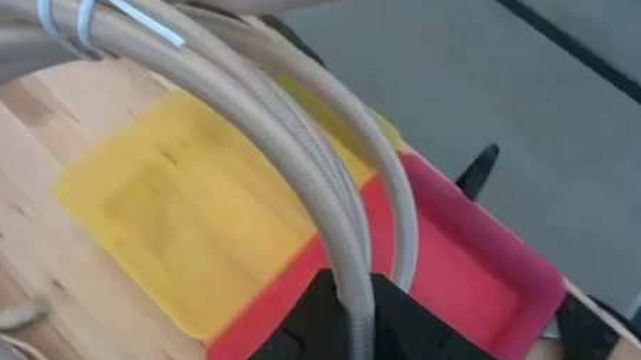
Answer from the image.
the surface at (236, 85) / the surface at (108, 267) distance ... 37.7 cm
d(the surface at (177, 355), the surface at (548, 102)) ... 168.2 cm
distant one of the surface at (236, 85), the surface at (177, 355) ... the surface at (177, 355)
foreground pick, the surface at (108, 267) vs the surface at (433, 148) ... the surface at (108, 267)
